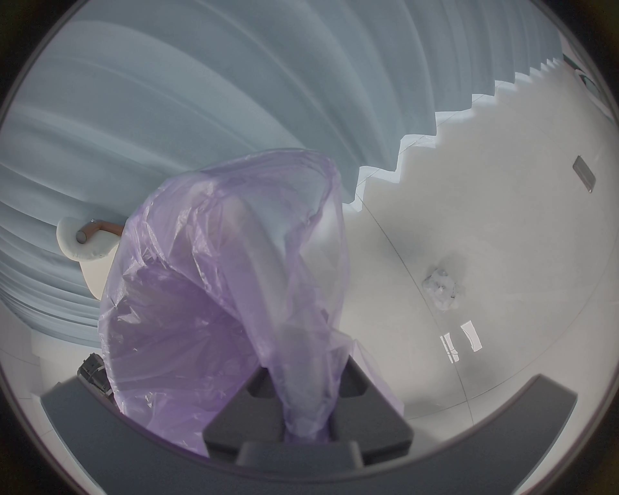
The distance between the camera and point (421, 341) comes out to 0.372 meters.
A string stretched from point (342, 123) to point (449, 344) would measure 0.679 meters.
In this image, the depth of point (342, 123) is roughly 0.400 meters.
Point (449, 344) has a depth from the camera of 0.323 meters.
When point (372, 269) and point (364, 133) are compared by camera distance, the farther is point (372, 269).
Point (414, 184) lies at roughly 0.481 meters from the camera.
In the real scene, point (364, 133) and point (421, 341) are separated by 0.604 meters, point to point.
